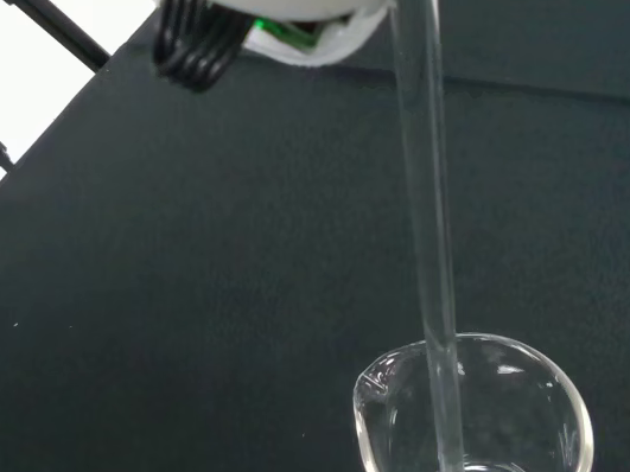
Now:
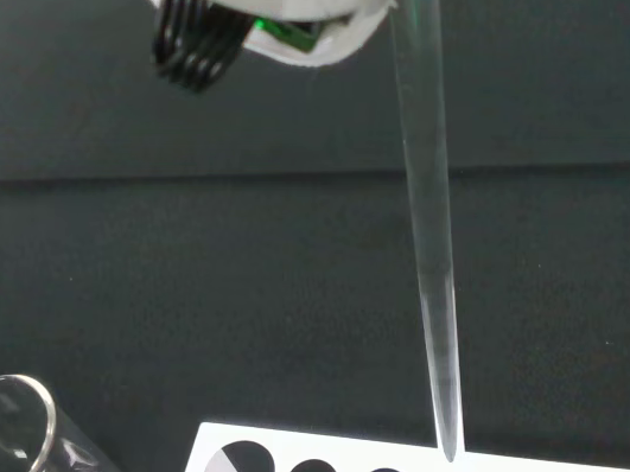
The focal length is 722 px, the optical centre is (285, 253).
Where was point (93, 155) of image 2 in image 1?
[457, 51]
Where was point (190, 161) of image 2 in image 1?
[599, 75]
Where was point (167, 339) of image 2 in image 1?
[590, 307]
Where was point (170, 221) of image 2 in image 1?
[577, 149]
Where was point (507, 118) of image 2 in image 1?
out of view
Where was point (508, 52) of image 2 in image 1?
out of view
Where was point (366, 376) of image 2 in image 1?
out of view
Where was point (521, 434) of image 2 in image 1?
out of view
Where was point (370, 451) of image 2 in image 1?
out of view
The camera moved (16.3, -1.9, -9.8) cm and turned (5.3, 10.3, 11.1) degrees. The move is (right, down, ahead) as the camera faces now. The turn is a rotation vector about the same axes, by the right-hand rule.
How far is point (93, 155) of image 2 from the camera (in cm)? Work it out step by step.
In image 1: (457, 51)
Lens distortion: small
Without the rotation = (457, 51) rotated by (-5.3, -10.3, -11.1) degrees = (289, 109)
Parallax in x = 289 − 93 = 196 px
Pixels from centre = 289 − 285 = 4 px
Depth = (focal length × move right − pixels from centre × move ahead) ÷ parallax = (722 × 16.3 − 4 × (-9.8)) ÷ 196 = (11768.6 − (-39.2)) ÷ 196 = 11807.8 ÷ 196 = 60.2 cm
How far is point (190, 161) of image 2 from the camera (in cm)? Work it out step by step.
In image 1: (599, 75)
Lens distortion: small
Without the rotation = (599, 75) rotated by (-5.3, -10.3, -11.1) degrees = (420, 111)
Parallax in x = 420 − 190 = 230 px
Pixels from centre = 420 − 285 = 135 px
Depth = (focal length × move right − pixels from centre × move ahead) ÷ parallax = (722 × 16.3 − 135 × (-9.8)) ÷ 230 = (11768.6 − (-1323)) ÷ 230 = 13091.6 ÷ 230 = 56.9 cm
